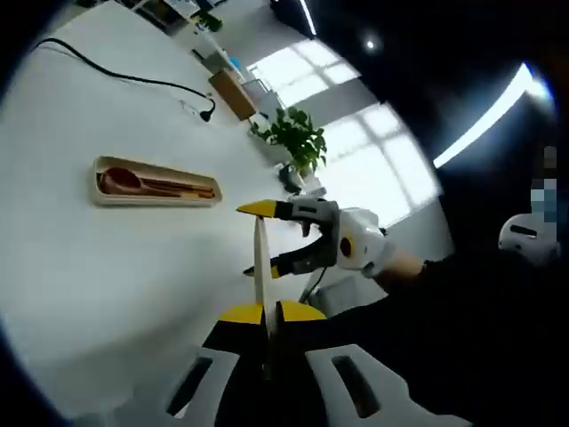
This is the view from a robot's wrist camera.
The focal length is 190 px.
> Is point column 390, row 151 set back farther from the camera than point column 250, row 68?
No.
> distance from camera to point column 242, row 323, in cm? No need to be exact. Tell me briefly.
Point column 242, row 323 sits about 8 centimetres away.
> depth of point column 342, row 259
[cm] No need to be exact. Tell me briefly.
The depth is 22 centimetres.
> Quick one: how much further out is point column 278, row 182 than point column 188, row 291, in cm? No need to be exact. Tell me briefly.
80 centimetres behind.
